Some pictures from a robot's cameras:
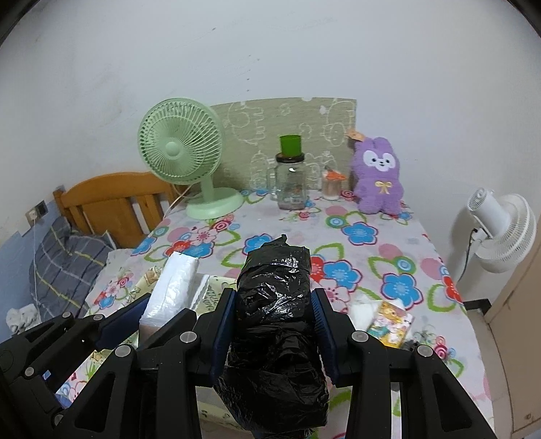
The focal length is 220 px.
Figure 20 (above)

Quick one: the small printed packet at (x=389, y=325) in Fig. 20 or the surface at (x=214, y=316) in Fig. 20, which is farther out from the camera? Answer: the small printed packet at (x=389, y=325) in Fig. 20
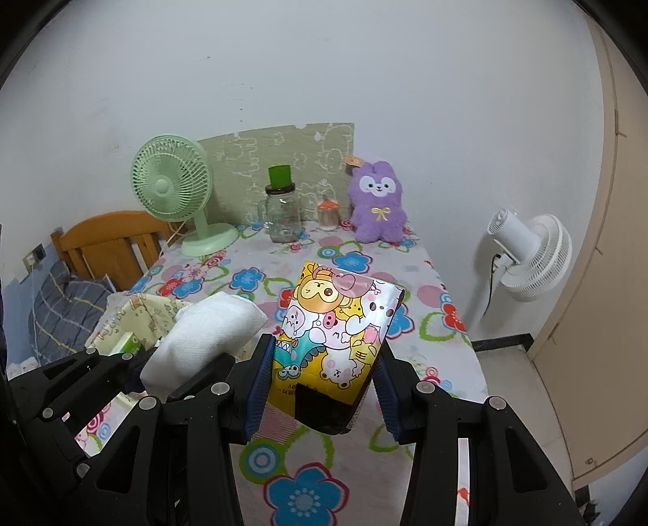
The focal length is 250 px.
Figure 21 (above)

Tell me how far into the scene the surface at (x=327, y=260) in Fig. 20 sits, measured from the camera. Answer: 15.7 inches
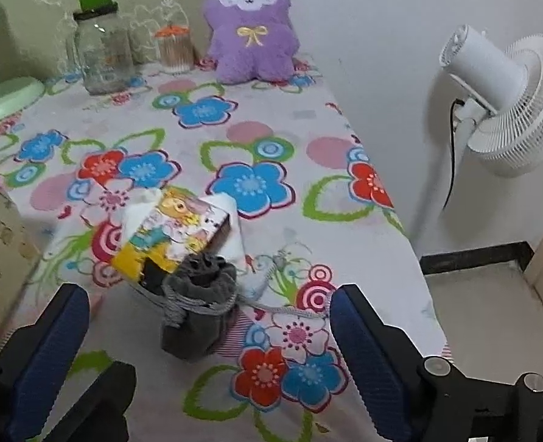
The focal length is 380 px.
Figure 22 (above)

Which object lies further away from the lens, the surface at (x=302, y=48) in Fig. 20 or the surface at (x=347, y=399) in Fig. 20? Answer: the surface at (x=302, y=48) in Fig. 20
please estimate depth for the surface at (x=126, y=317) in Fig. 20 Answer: 4.2 inches
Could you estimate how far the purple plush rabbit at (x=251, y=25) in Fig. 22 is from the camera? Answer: 19.5 inches
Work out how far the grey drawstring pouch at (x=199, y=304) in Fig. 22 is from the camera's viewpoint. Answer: 7.5 inches
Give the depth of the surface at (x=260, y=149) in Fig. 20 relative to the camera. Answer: 25.6 inches
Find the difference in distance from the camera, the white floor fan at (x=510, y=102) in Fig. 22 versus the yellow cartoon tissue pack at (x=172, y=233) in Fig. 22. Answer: 11.6 inches
